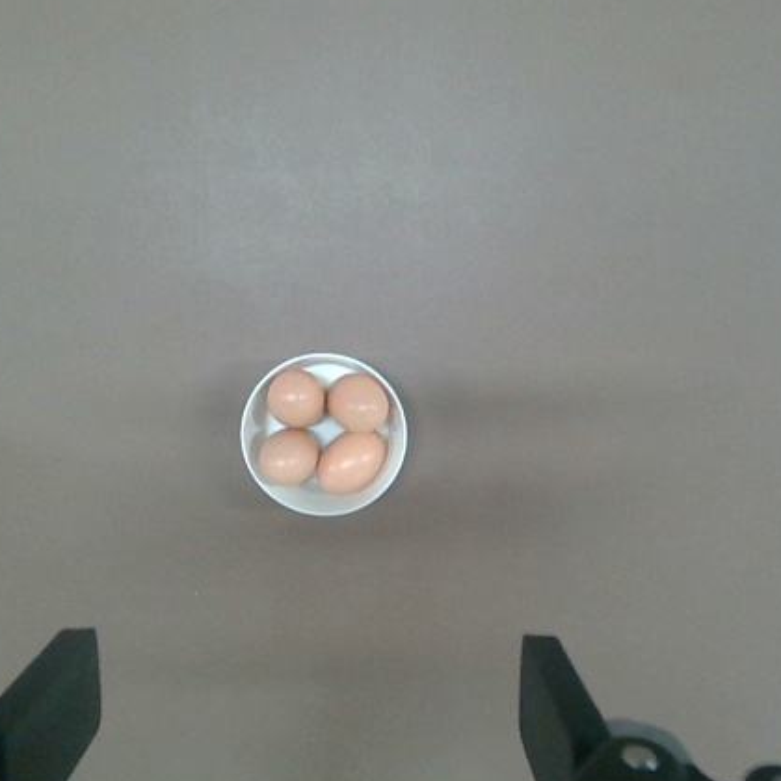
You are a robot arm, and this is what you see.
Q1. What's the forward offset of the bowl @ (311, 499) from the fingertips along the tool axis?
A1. 361 mm

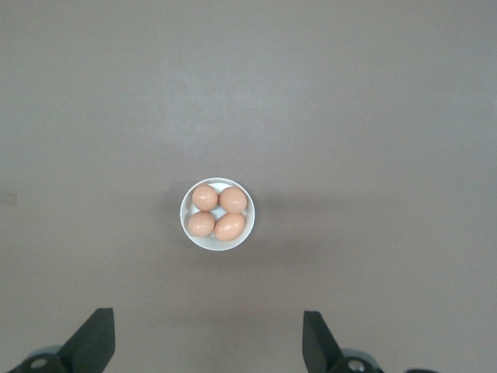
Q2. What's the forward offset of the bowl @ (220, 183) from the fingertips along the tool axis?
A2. 380 mm

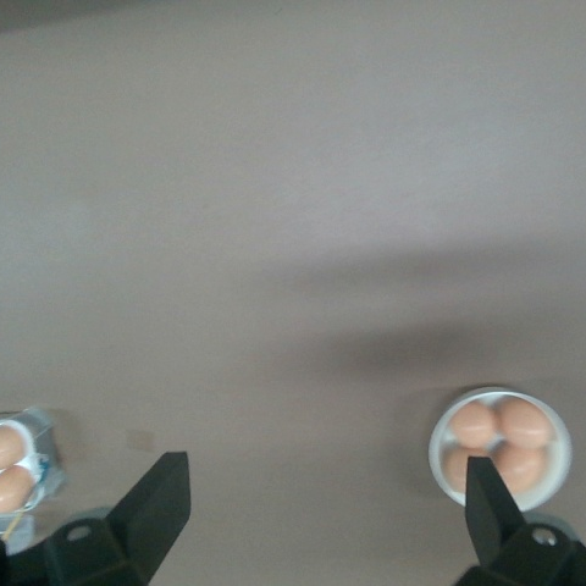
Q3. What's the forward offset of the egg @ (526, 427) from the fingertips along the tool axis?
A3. 238 mm

